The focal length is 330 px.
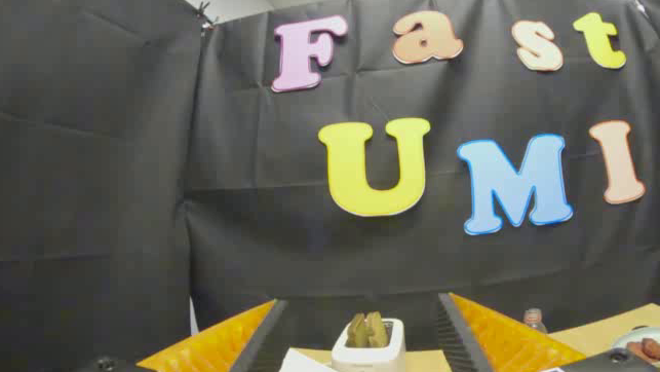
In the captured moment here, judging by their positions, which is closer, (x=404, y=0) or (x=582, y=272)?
(x=582, y=272)

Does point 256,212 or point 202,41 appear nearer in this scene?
point 256,212

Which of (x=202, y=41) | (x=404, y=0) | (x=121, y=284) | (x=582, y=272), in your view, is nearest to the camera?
(x=582, y=272)

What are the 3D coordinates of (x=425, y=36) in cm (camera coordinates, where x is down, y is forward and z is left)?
(-58.5, 98.9, -32.5)

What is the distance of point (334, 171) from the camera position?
1005 millimetres

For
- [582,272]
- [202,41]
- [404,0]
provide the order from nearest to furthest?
[582,272], [404,0], [202,41]

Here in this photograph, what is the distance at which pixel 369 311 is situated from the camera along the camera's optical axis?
0.92 m

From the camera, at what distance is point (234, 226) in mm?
1081

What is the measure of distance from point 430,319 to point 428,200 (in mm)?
402

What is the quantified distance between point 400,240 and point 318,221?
257mm

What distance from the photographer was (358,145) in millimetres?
997

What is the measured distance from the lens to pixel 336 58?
3.564ft

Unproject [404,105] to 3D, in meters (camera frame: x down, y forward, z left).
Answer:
(-0.286, 0.979, -0.234)

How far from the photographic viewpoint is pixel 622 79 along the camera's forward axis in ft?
2.42

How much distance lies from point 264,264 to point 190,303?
0.39 m

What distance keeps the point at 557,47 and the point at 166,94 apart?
4.828 ft

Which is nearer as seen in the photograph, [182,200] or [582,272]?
[582,272]

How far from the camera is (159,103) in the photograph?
3.584 ft

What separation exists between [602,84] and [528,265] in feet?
2.41

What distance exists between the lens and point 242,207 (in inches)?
42.68

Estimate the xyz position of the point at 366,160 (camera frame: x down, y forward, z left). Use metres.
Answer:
(-0.087, 0.991, -0.112)

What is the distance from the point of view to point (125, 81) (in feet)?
3.08

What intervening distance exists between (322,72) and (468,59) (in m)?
0.51
